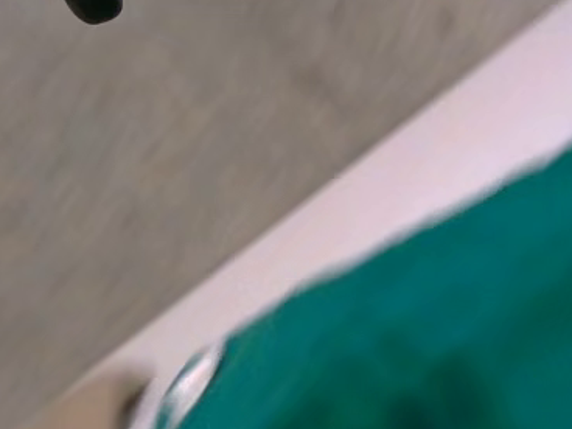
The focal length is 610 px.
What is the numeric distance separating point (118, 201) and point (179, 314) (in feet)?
0.419

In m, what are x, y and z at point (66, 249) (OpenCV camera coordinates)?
(-0.213, 0.033, 0.617)

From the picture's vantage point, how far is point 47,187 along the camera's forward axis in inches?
23.64

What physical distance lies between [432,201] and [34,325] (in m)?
0.402

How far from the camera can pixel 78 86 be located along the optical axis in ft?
1.941

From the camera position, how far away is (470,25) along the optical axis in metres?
0.705

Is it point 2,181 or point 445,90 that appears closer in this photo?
point 2,181

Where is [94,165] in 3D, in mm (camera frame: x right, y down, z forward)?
(-186, -49, 609)

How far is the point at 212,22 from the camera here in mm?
617

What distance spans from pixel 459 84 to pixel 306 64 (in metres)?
0.190

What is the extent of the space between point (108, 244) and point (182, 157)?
11.3 cm

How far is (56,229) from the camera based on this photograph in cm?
61.0

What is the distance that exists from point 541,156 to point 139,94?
0.384 meters

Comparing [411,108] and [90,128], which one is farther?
[411,108]

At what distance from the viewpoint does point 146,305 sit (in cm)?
65.0

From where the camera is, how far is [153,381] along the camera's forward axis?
528mm

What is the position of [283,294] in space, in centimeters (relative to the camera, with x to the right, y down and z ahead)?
(-0.1, 6.5, 51.5)

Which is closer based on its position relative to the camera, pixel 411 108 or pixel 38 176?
pixel 38 176

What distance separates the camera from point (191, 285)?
659 millimetres

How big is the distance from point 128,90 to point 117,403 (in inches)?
11.61

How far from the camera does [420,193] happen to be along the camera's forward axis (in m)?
0.513
